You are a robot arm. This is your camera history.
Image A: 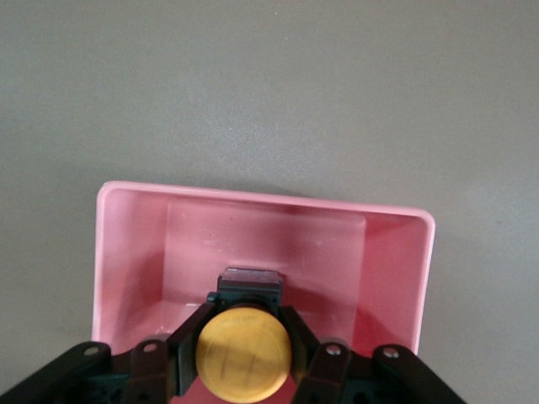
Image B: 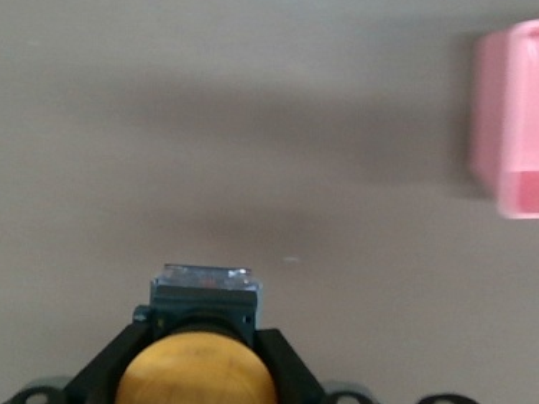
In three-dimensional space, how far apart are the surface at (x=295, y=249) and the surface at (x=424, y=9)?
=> approximately 18.3 cm
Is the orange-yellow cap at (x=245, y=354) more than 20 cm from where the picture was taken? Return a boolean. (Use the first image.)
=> false
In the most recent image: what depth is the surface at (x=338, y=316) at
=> approximately 41.6 cm
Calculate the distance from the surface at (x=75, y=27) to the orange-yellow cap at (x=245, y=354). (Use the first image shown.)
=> approximately 21.5 cm
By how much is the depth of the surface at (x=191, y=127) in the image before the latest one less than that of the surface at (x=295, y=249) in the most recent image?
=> 19.4 cm
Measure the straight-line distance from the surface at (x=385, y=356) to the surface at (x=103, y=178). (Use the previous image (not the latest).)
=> approximately 18.9 cm
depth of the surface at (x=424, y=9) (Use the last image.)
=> approximately 35.2 cm
